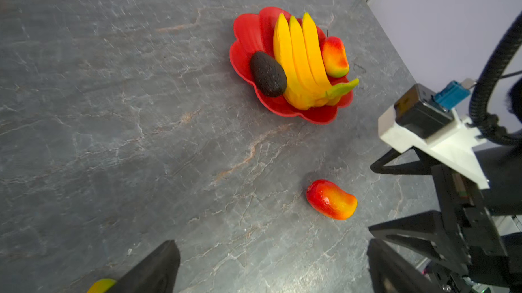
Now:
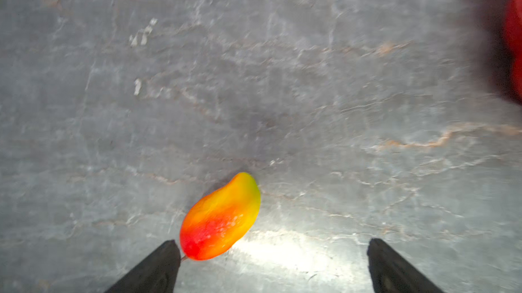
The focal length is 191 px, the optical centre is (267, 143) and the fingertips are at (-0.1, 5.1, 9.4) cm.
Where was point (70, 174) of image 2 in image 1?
out of view
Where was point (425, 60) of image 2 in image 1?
[217, 113]
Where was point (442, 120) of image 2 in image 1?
[246, 141]
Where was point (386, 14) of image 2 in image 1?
[177, 96]
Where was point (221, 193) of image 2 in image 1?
out of view
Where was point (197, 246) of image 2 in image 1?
out of view
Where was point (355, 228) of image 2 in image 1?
[227, 249]
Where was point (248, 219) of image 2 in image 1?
out of view
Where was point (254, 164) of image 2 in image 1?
[111, 265]
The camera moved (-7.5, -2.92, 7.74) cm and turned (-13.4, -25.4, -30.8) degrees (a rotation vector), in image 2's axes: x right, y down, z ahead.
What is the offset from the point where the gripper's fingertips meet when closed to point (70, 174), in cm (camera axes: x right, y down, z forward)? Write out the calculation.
In image 1: out of view, so can't triangulate
Depth by eye ≈ 19.6 cm
Right of the camera ≈ -20.3 cm
Down from the camera ≈ 3.0 cm
Offset = (right, down, depth) − fingertips = (-20.3, 3.0, 19.6) − (-0.1, 5.1, 9.4) = (-20.2, -2.1, 10.2) cm
Would closing now pinch that exact spot? no
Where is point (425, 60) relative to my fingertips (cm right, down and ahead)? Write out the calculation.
In image 1: (217, 113)
Lens distortion: small
Without the rotation = (217, 113) rotated by (13.4, 25.4, 30.8) degrees = (336, 66)
Disparity in x = 336 − 425 = -89 px
Pixels from centre = 336 − 267 = 69 px
Depth = (focal length × move right − pixels from centre × move ahead) / disparity = (191 × (-7.5) − 69 × 7.74) / (-89) = (-1432.5 − 534.06) / (-89) = -1966.56 / (-89) = 22.1 cm
Right of the camera ≈ 18.3 cm
Down from the camera ≈ -9.0 cm
Offset = (right, down, depth) − fingertips = (18.3, -9.0, 22.1) − (-0.1, 5.1, 9.4) = (18.4, -14.1, 12.7) cm
Would closing now pinch that exact spot? no
